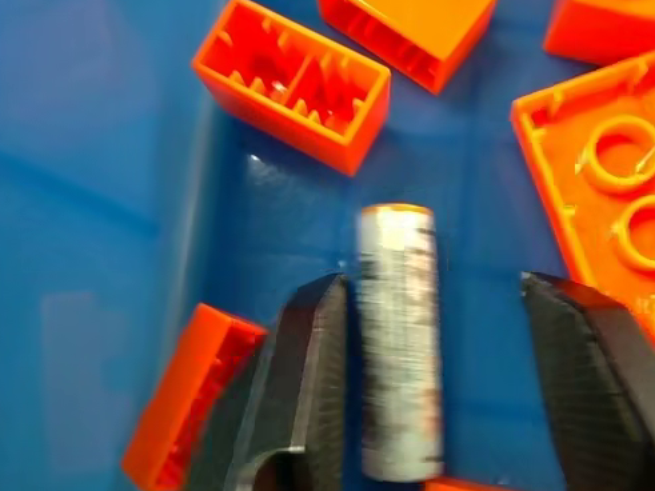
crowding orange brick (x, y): column 642, row 224
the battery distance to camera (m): 0.098
